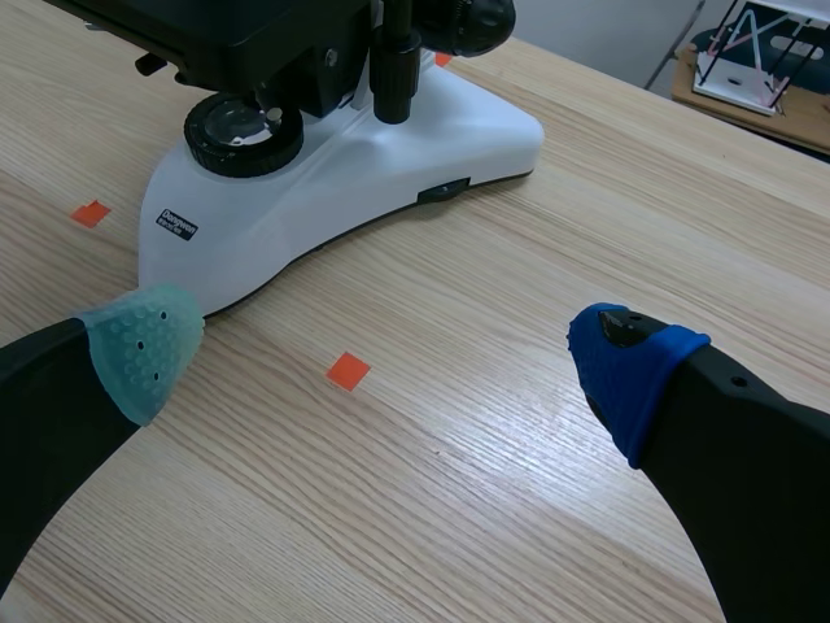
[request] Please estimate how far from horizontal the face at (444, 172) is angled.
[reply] approx. 86°
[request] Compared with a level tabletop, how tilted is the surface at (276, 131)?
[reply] approx. 5°
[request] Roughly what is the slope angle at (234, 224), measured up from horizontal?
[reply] approx. 31°
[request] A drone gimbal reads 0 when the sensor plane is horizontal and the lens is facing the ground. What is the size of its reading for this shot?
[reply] approx. 32°
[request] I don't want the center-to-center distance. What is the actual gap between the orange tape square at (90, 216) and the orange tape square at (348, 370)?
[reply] approx. 19.2 centimetres
